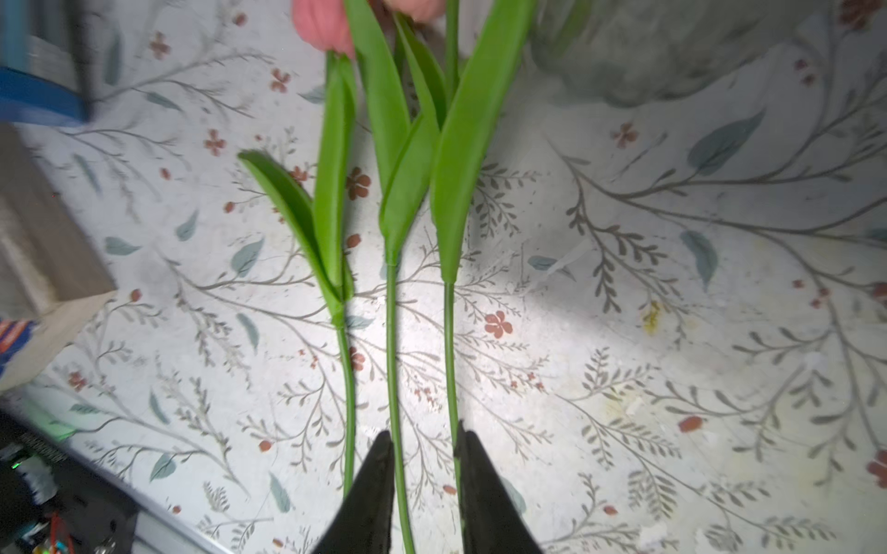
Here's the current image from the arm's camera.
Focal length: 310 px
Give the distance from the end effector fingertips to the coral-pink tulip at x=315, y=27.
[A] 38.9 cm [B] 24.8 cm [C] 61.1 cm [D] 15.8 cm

D

